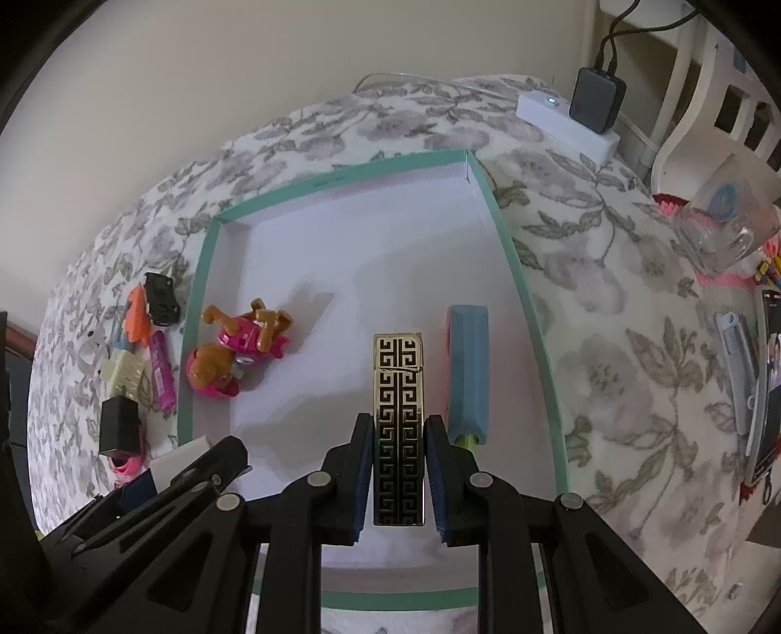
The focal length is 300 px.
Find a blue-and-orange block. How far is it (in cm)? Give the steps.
Position in the image: (468, 371)
Edge pixels: (467, 436), (469, 304)
Size in the image = sqrt((469 - 467)^2 + (436 - 304)^2) = 132 px
True size ≈ 6.3 cm
Depth = focal length * true size / size in the image = 300 * 6.3 / 132 = 14.3 cm
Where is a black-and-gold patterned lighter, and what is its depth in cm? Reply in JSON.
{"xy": [400, 420], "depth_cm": 11.6}
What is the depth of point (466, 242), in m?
0.201
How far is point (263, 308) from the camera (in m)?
0.183
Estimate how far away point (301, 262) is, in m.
0.218
